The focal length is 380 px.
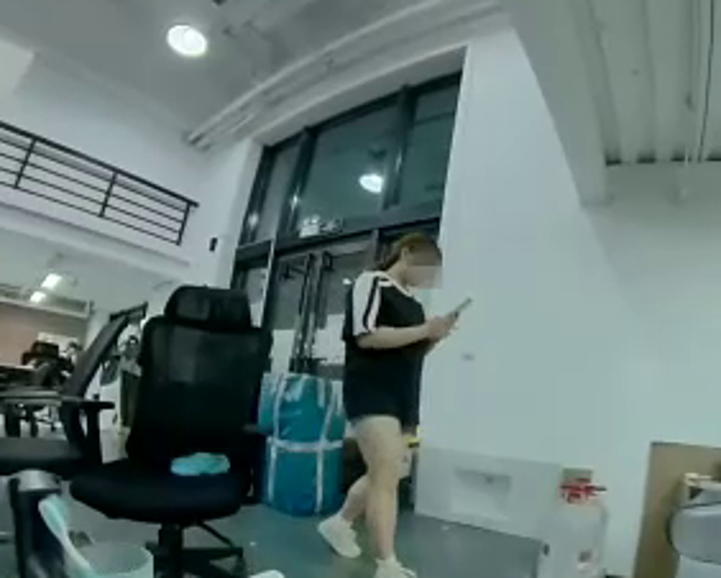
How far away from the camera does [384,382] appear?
4.772 feet

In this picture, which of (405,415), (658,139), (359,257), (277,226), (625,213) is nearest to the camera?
(405,415)

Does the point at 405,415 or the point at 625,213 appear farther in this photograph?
the point at 625,213

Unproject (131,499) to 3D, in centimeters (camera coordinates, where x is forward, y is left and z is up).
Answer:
(89.8, 64.0, -50.7)

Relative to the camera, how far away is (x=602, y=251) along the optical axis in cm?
236.2

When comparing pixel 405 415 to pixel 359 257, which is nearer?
pixel 405 415

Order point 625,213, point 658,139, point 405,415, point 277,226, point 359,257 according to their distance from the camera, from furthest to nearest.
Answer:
point 277,226 > point 359,257 > point 625,213 > point 658,139 > point 405,415

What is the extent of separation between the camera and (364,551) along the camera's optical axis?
64.40 inches

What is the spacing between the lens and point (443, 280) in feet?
10.10

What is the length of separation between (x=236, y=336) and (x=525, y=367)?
6.039 ft

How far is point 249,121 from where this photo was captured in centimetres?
560.0

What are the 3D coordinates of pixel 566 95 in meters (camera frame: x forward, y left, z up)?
(1.800, -0.966, 1.042)

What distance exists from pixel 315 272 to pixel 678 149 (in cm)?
354.0

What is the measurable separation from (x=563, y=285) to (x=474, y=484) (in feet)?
4.98

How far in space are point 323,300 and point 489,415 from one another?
2.39m

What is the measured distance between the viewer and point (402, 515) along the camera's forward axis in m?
2.27

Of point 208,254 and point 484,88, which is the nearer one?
point 484,88

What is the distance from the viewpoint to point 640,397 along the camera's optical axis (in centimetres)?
187.5

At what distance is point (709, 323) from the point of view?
1.77 m

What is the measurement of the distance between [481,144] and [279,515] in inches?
128.36

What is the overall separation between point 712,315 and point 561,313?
3.238 feet

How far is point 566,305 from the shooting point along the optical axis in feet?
7.84

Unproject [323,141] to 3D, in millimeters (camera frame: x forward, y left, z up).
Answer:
(5423, 525, 1968)
